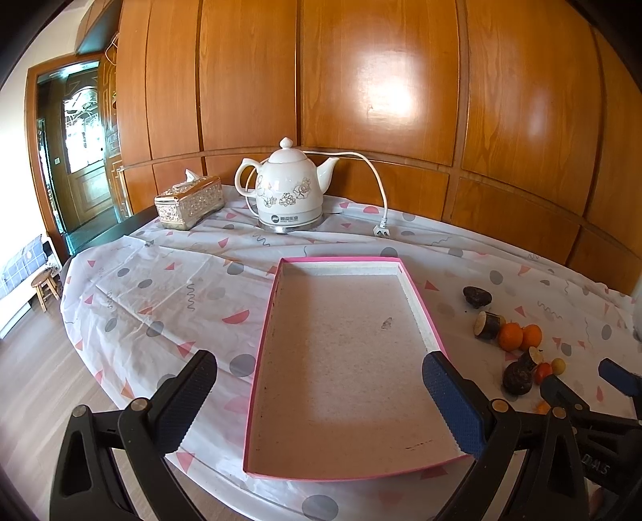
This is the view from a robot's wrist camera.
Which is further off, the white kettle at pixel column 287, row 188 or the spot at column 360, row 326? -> The white kettle at pixel column 287, row 188.
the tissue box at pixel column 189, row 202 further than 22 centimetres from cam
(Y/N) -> Y.
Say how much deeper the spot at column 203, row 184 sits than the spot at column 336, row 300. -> 23.4 centimetres.
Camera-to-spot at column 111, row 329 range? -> 27.7 centimetres.
